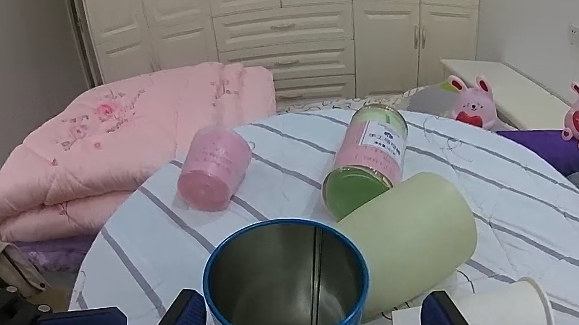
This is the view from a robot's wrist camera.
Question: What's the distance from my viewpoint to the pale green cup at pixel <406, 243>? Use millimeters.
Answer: Approximately 206 millimeters

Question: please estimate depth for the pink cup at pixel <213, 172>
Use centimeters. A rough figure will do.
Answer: Approximately 31 centimeters

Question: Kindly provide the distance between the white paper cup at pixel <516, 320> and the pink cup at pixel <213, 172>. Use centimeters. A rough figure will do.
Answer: Approximately 27 centimeters

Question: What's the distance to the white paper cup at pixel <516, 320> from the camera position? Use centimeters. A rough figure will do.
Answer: Approximately 15 centimeters

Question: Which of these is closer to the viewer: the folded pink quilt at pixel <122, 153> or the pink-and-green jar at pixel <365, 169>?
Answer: The pink-and-green jar

